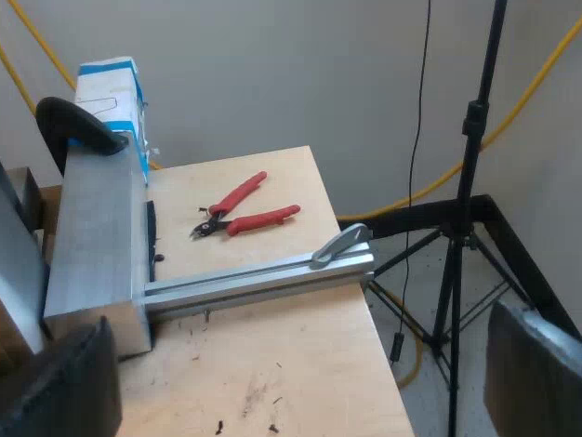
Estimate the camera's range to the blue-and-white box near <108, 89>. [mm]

Approximately 830 millimeters.

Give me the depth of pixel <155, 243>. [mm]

Approximately 694 millimeters.

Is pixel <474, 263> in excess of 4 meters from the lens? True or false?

False.

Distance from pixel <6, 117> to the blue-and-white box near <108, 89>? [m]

Approximately 0.528 meters.

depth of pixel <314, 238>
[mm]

Approximately 682 millimeters.

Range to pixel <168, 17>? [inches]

Approximately 45.9 inches.

